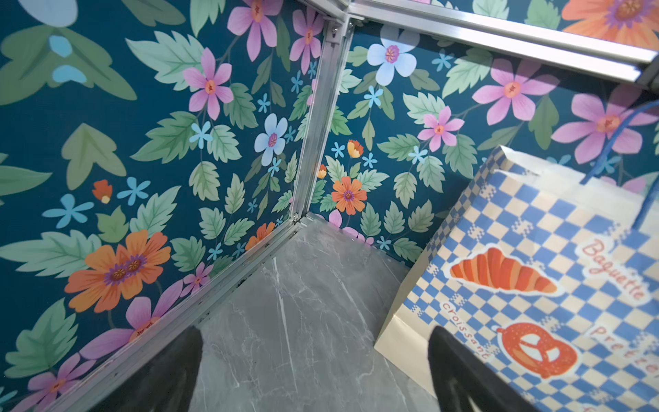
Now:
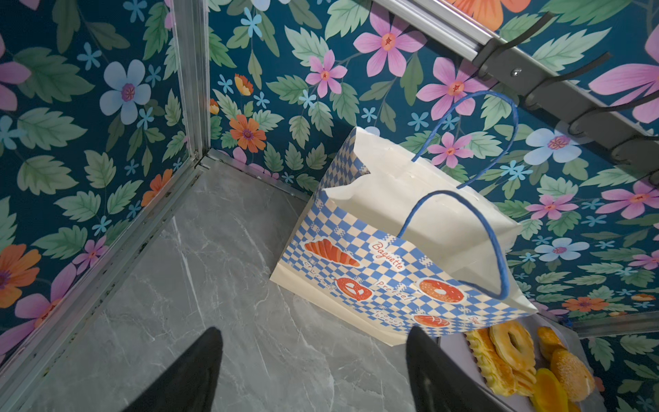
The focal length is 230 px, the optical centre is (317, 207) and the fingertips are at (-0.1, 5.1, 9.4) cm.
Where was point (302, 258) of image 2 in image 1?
[441, 296]
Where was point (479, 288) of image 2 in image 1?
out of view
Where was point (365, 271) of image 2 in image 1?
[567, 302]
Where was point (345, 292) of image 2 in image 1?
[516, 358]
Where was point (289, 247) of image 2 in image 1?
[420, 282]
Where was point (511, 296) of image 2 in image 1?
out of view
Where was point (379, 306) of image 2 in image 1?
[593, 394]
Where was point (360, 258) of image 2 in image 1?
[558, 274]
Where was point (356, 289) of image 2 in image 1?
[543, 348]
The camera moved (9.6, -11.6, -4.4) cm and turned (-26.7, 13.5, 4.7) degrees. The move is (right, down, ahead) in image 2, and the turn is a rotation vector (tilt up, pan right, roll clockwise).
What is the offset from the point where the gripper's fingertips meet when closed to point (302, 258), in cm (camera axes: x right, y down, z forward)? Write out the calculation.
Match in image 1: (441, 296)
Lens distortion: small
Corrected for the turn = (441, 296) rotated by (26.7, -13.5, -4.7) degrees = (375, 175)
Shift in y = 175 − 258 = -83 px
Pixels from centre = 175 − 207 = -32 px
Depth = (focal length × move down − pixels from centre × move ahead) / shift = (230 × (-11.6) − (-32) × (-4.4)) / (-83) = (-2668 − 140.8) / (-83) = -2808.8 / (-83) = 33.8 cm
Right of the camera ≈ -2.1 cm
Down from the camera ≈ 6.9 cm
From the fingertips = (right, down, depth) − fingertips = (-2.1, 6.9, 33.8) − (-0.1, 5.1, 9.4) = (-2.0, 1.8, 24.4) cm
If I closed now, would that point be between the fingertips? no
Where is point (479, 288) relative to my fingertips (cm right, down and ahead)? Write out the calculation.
Match in image 1: out of view, so can't triangulate
Estimated depth ≈ 23.7 cm
Right of the camera ≈ 16.9 cm
Down from the camera ≈ 7.8 cm
From the fingertips = (right, down, depth) − fingertips = (16.9, 7.8, 23.7) − (-0.1, 5.1, 9.4) = (17.0, 2.7, 14.3) cm
If I closed now, would that point be between the fingertips? no
